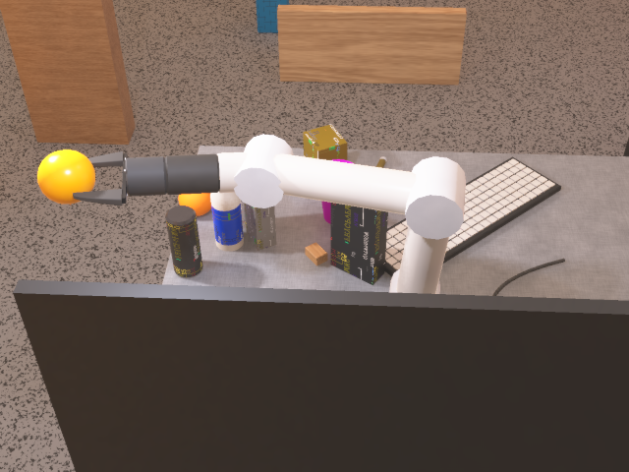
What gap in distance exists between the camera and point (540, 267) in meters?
1.566

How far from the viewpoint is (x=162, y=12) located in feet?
13.213

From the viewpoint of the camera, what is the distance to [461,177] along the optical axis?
3.892ft

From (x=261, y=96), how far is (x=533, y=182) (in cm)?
191.4

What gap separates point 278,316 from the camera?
2.975 feet

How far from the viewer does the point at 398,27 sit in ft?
11.021

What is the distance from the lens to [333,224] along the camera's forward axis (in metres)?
1.514

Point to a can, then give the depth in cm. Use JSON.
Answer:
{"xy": [184, 241], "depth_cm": 150.1}

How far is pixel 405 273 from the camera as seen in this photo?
1.267 m

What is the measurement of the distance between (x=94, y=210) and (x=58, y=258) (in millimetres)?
247

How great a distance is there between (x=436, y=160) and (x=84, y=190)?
20.20 inches

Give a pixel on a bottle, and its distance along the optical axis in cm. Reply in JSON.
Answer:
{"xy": [227, 220], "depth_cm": 156.5}

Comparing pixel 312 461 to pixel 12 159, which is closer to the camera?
pixel 312 461

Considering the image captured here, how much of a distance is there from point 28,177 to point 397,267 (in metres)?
1.960

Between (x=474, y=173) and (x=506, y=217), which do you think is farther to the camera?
(x=474, y=173)

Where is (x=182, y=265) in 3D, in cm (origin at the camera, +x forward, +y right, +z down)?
(154.1, -23.8, 5.4)

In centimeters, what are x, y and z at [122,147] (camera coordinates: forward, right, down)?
(322.7, -72.4, -33.5)

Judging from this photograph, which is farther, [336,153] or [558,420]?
[336,153]

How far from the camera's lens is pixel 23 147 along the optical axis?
3.234 metres
